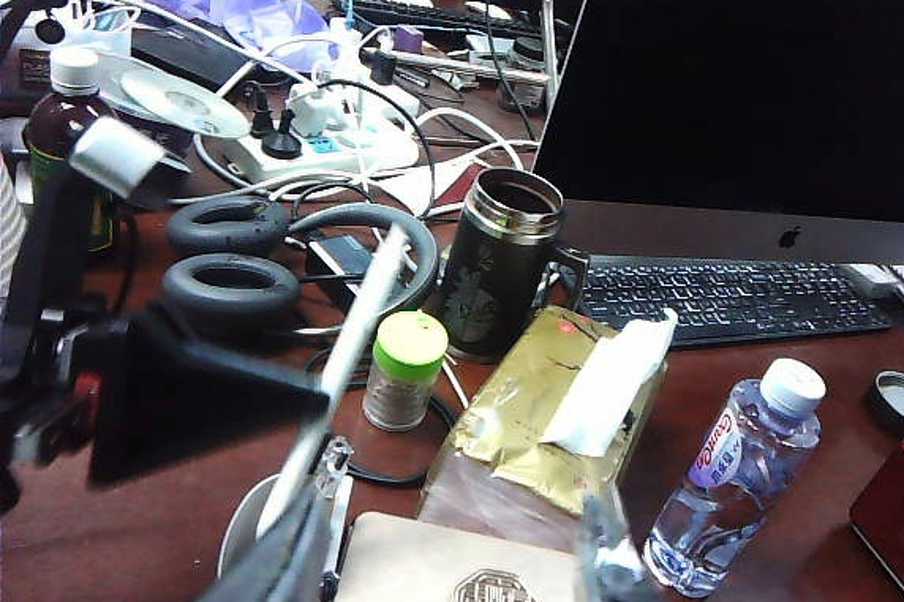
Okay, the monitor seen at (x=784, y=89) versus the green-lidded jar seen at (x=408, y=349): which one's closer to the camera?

The green-lidded jar.

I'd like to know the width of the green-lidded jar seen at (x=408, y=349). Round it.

Approximately 5 cm.

